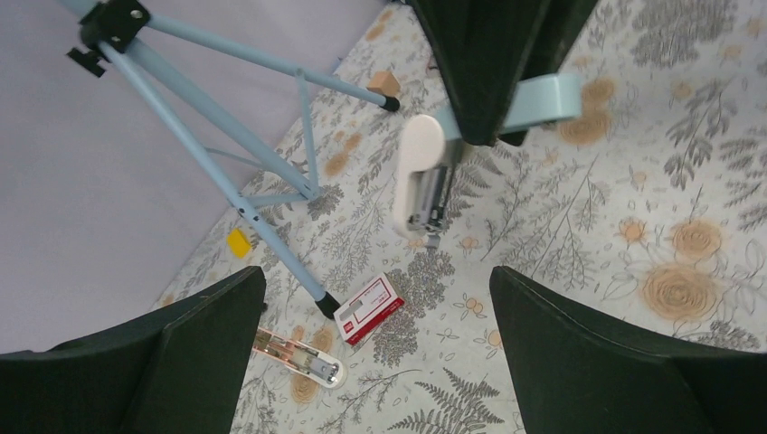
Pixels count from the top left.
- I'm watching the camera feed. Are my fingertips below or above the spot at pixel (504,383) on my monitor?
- Above
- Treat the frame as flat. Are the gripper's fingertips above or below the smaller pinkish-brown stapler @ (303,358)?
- Above
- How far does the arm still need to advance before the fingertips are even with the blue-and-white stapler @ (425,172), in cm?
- 5.3 centimeters
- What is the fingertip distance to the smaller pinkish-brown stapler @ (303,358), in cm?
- 26.6 centimeters
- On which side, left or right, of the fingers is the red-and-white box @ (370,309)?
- Left
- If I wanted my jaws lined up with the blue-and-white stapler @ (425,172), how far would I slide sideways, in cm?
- 2.1 centimeters right
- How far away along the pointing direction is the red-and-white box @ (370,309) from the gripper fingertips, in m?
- 0.092 meters
